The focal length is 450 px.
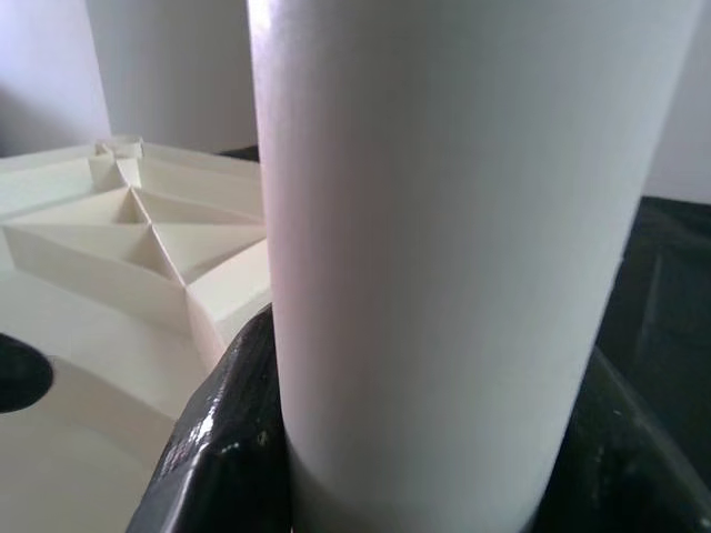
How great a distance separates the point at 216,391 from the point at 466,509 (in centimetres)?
3.6

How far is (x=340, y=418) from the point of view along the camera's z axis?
0.052 metres

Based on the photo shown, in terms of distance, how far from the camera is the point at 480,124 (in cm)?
4.3

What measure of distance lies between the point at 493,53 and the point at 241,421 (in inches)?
1.97

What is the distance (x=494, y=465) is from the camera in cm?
5.2

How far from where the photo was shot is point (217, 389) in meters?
0.062

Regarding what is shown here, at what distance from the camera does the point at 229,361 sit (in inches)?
2.63

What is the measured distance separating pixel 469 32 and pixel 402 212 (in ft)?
0.059

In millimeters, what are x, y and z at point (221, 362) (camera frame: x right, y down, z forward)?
(-21, 16, 69)

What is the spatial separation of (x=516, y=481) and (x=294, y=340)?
32mm

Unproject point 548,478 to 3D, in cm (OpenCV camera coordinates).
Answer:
(2.5, 2.8, 5.7)

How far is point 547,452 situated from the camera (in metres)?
0.055

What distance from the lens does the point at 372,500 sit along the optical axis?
5.4cm

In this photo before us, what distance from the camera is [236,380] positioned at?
62 mm

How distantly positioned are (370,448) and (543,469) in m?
0.022

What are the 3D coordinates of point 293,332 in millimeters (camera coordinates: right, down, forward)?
(-7, 9, 53)

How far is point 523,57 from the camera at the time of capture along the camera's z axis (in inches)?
1.60

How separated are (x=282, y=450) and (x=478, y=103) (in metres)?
0.048
